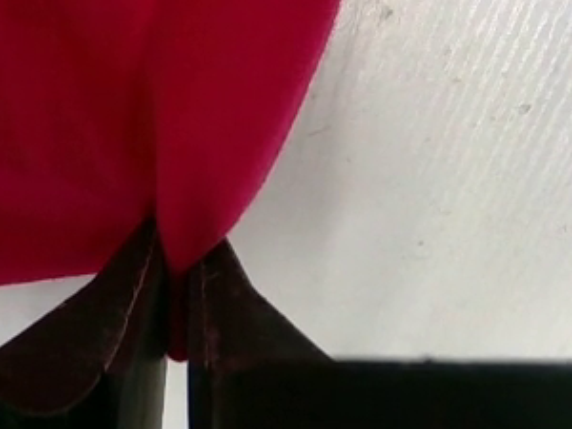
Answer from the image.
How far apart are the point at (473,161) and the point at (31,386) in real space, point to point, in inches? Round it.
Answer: Roughly 4 inches in a straight line.
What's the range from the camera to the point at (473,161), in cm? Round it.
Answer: I'd say 16 centimetres.
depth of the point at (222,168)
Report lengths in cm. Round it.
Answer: Maybe 13 centimetres.
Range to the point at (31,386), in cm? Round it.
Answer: Close to 7 centimetres.
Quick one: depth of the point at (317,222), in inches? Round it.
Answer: About 6 inches from the camera.
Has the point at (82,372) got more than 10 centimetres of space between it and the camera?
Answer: nope
